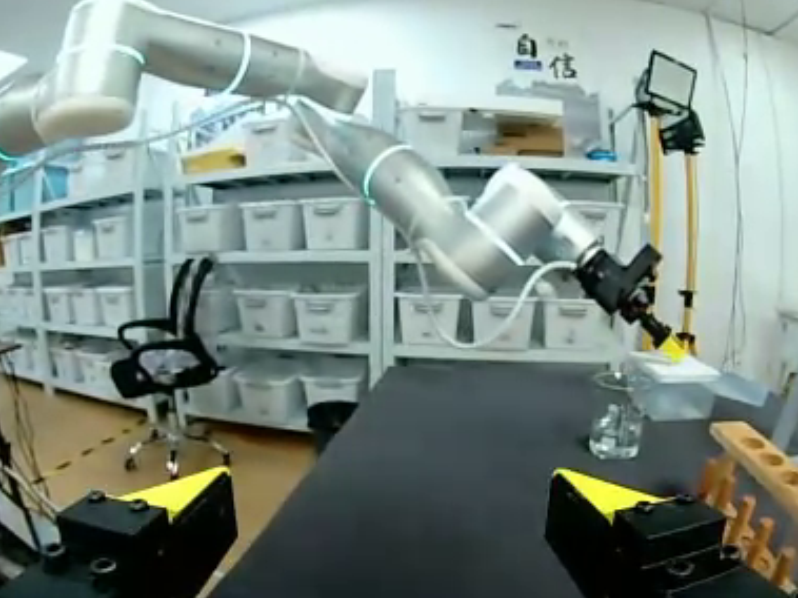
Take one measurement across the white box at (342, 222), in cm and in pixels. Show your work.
Real size ≈ 27.7 cm
Opposite edges: (305, 226), (364, 221)
Apparent size = sqrt((364 - 305)^2 + (226 - 221)^2) = 59 px
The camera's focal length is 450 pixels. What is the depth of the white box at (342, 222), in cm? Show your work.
Distance = focal length * real size / apparent size = 450 * 27.7 / 59 = 211.3 cm
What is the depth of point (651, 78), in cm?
136.7
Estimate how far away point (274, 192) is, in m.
2.442
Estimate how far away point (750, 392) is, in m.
0.491
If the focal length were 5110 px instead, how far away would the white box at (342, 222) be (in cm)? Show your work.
Distance = focal length * real size / apparent size = 5110 * 27.7 / 59 = 2399.1 cm
